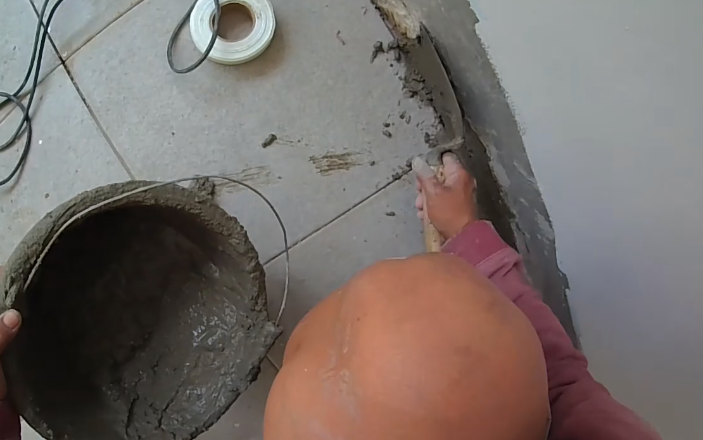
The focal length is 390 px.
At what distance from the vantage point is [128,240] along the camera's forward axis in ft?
1.24

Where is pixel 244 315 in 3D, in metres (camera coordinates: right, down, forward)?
(-0.112, 0.101, 0.393)

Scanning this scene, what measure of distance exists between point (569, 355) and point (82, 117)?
639 millimetres

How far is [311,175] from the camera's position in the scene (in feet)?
1.69

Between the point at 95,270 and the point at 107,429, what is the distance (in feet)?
0.58

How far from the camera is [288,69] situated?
473 millimetres

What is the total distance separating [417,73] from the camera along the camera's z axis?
20.32 inches

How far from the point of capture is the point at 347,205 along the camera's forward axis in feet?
1.76

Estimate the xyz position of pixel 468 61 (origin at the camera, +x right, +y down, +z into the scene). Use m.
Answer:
(0.130, -0.171, 0.387)

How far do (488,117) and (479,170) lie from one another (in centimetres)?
12.1

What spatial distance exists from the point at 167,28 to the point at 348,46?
24.3 cm

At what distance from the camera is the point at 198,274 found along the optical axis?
406mm

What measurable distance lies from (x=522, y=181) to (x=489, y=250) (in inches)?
4.07

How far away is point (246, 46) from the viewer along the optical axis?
0.42m

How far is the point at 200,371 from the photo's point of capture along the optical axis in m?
0.39

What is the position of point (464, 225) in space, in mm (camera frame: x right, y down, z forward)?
(124, 6, 415)

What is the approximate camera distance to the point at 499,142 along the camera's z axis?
0.43 meters

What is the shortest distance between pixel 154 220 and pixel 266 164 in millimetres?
168
